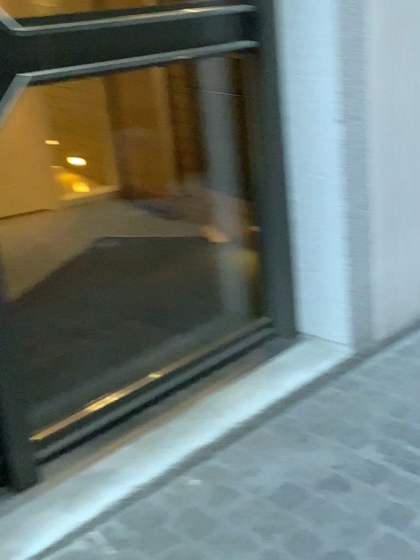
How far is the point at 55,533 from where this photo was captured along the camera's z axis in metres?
1.86

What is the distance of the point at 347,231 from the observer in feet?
8.10

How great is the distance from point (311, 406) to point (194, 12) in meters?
1.23

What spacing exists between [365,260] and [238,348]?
52cm

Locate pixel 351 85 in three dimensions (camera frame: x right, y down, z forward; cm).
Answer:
(43, -60, 234)

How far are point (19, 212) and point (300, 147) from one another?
2639 millimetres

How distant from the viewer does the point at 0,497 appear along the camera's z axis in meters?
1.96

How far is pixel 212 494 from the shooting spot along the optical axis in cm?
202

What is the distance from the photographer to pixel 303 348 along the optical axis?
2.62 meters

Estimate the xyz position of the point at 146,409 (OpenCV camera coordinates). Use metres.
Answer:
(-0.18, 0.38, 2.32)

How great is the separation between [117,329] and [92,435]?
838mm

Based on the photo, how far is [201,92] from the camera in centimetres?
380

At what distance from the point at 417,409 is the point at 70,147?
304 centimetres

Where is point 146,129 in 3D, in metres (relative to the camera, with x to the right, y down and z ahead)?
(-0.35, -0.85, 4.35)

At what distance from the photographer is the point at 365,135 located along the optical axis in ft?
7.99

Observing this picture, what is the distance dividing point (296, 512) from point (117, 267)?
1970 millimetres

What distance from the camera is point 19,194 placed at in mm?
4730

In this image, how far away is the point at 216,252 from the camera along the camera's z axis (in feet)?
12.0
